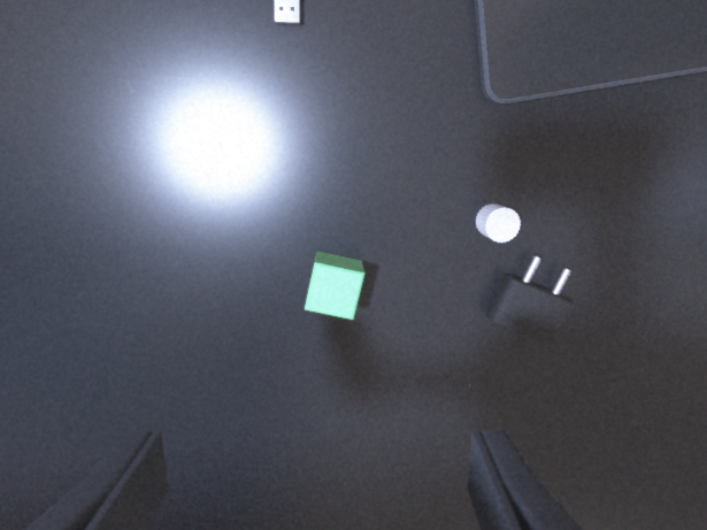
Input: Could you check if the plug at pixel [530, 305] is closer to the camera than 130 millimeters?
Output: no
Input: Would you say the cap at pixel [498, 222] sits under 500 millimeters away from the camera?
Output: yes
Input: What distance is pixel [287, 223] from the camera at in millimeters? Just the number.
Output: 243
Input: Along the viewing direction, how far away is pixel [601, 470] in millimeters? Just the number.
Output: 290
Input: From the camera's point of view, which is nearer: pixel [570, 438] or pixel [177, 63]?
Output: pixel [177, 63]
